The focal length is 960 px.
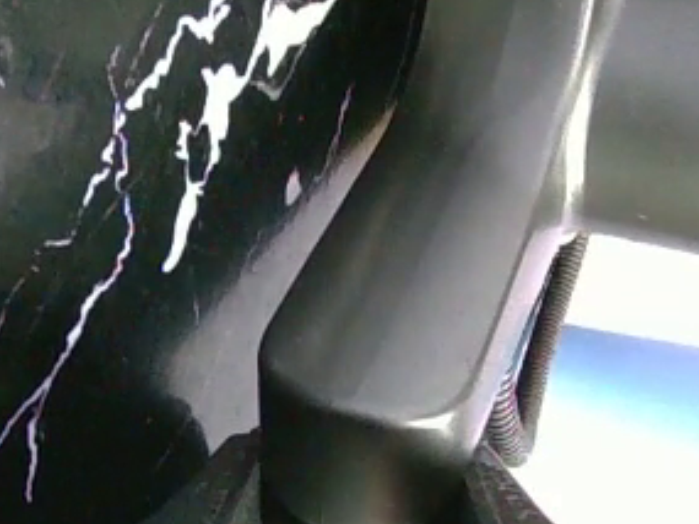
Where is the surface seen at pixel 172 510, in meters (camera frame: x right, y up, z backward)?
(-0.019, -0.027, -0.103)

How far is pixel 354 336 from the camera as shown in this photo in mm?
120

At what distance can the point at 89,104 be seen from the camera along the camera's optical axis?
96 millimetres

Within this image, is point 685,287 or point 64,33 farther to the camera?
point 685,287

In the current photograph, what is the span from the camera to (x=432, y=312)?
123 mm

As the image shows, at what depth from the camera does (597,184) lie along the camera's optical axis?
0.522 ft

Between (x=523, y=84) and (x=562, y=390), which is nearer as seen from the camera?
(x=523, y=84)

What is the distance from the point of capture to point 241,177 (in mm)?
131

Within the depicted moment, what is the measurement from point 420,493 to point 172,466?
0.119ft

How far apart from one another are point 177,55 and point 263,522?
0.172 feet

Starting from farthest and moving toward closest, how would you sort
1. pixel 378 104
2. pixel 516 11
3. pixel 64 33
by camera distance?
pixel 378 104 → pixel 516 11 → pixel 64 33

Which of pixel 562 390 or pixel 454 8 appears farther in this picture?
pixel 562 390

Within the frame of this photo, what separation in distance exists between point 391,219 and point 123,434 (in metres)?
0.045

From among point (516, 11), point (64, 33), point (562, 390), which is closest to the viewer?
point (64, 33)

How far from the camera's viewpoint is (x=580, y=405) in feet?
2.004

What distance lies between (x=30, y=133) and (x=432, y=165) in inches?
2.47

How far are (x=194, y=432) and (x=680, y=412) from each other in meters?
0.499

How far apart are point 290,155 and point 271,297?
2.3 cm

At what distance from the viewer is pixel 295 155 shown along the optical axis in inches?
5.78

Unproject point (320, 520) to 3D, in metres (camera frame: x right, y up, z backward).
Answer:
(-0.004, -0.035, -0.127)

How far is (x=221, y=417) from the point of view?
14.6 cm

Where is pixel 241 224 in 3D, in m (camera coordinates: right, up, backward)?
(-0.015, 0.005, -0.135)

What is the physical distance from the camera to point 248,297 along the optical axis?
0.471ft
